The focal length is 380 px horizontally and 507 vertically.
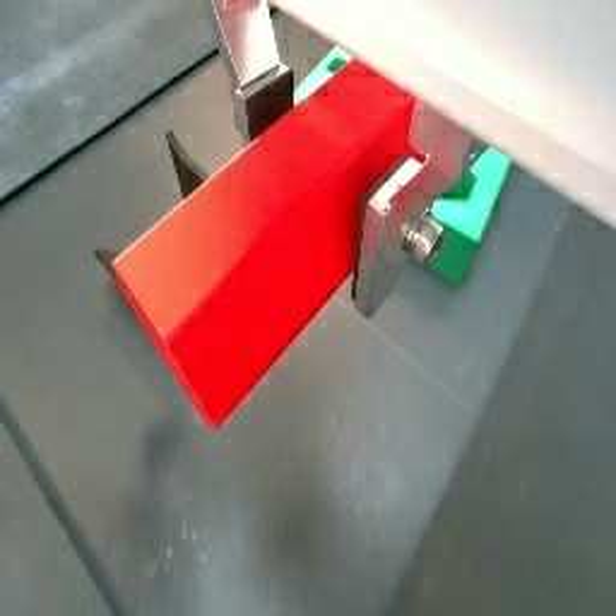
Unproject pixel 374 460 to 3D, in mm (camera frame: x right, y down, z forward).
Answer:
(56, 88, 288)

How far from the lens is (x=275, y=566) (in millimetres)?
257

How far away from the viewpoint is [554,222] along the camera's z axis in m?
0.39

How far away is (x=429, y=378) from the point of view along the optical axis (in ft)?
1.04

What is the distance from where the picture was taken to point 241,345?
0.350 ft

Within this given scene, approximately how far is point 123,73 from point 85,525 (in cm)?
42.0

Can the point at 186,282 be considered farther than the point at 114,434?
No

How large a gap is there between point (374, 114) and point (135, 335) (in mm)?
293

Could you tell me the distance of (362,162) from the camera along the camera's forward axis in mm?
115

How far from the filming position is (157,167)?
449 mm

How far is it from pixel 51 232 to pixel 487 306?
45.3 centimetres

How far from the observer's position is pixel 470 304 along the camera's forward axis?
349mm

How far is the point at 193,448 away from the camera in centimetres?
29.6

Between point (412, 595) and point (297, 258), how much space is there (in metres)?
0.20

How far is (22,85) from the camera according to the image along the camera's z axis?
434 millimetres

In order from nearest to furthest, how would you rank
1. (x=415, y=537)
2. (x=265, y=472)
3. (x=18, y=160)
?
(x=415, y=537) < (x=265, y=472) < (x=18, y=160)

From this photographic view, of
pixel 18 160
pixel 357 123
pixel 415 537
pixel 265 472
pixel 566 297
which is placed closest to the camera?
pixel 357 123

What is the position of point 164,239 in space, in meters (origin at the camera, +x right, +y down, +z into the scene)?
(-0.036, -0.014, 0.100)

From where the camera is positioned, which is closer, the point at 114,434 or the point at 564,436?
the point at 564,436

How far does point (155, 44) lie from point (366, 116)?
1.659ft

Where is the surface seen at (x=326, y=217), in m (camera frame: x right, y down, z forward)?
(0.007, -0.020, 0.113)

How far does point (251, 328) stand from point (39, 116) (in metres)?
0.48

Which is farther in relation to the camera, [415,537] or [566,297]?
[566,297]
